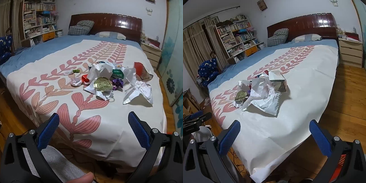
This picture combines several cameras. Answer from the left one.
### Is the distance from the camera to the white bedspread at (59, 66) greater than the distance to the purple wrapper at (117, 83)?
Yep.

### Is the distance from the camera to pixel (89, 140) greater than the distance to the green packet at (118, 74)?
Nope.

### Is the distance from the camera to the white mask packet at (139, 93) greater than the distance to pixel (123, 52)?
Nope.

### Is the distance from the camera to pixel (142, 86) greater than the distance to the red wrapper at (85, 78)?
Nope.

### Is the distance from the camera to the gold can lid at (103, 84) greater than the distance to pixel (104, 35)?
Nope.

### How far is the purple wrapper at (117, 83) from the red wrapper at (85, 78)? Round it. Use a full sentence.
The estimated distance from the red wrapper at (85, 78) to the purple wrapper at (117, 83) is 12 cm.

